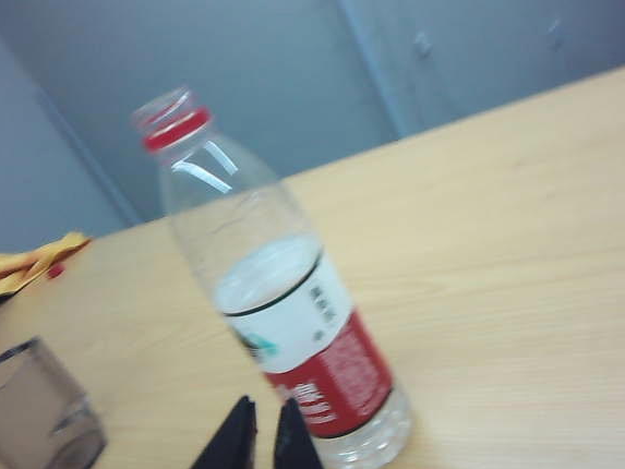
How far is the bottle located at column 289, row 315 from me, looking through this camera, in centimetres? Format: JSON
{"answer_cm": 23}
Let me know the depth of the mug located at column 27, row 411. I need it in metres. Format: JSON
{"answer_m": 0.37}
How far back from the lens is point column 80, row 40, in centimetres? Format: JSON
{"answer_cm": 223}
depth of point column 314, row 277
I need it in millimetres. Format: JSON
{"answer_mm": 235}
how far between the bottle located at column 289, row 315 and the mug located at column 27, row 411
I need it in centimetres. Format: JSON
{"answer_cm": 26}
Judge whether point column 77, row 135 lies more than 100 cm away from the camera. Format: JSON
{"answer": true}
